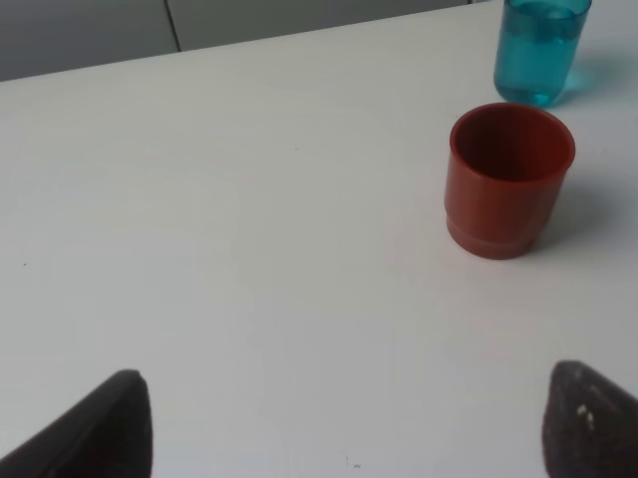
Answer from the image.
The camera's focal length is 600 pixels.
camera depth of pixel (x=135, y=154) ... 0.57 meters.
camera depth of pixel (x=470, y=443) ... 0.38 meters.
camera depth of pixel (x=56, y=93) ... 0.63 meters.
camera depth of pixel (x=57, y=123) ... 0.60 meters.
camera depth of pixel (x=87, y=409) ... 0.10 meters.
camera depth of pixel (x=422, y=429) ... 0.39 meters.
